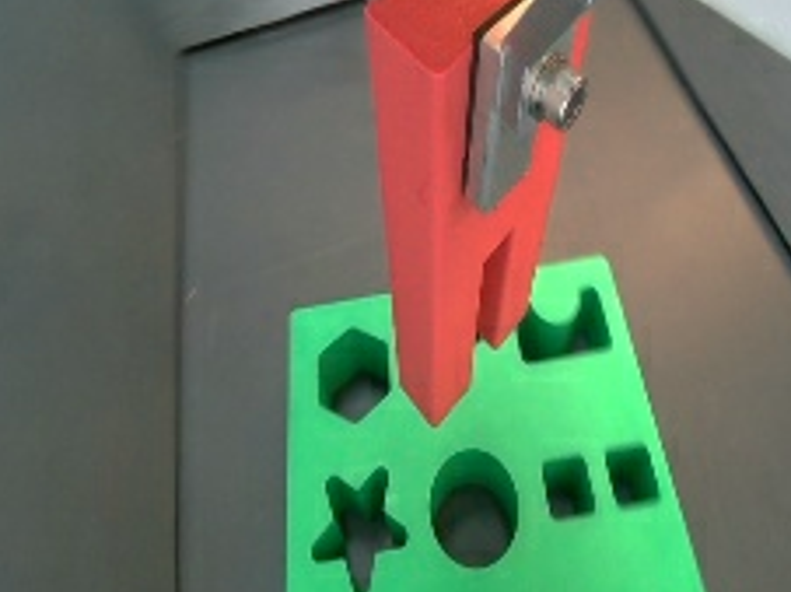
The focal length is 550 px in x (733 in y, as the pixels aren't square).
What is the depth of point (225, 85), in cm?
58.3
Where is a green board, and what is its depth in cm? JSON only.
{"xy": [579, 565], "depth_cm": 30.6}
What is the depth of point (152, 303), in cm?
43.6
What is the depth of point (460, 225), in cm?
14.9
